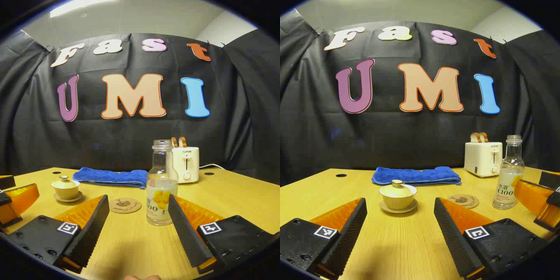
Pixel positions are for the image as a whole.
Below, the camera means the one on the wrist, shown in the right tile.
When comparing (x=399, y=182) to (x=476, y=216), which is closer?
(x=476, y=216)

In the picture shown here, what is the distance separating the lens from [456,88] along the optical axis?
690 millimetres

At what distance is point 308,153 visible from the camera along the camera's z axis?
0.57 meters

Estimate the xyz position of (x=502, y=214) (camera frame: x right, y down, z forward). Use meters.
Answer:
(0.189, 0.179, 0.207)

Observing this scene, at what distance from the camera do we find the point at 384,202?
27.6cm

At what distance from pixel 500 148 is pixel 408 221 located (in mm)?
458

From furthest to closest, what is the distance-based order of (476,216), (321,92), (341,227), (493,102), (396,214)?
(493,102), (321,92), (396,214), (476,216), (341,227)

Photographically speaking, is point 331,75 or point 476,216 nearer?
point 476,216

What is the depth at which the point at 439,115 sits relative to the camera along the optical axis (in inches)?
26.78

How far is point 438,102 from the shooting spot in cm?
67.9

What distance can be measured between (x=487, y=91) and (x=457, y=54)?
33.8cm

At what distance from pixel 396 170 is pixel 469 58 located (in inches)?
35.87

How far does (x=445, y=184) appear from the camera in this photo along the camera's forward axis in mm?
464

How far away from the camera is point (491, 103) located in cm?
72.3

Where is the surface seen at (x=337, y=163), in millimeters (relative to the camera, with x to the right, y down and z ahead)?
(-455, 147, 631)

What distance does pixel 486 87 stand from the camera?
0.72 meters

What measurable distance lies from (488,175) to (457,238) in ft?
1.62
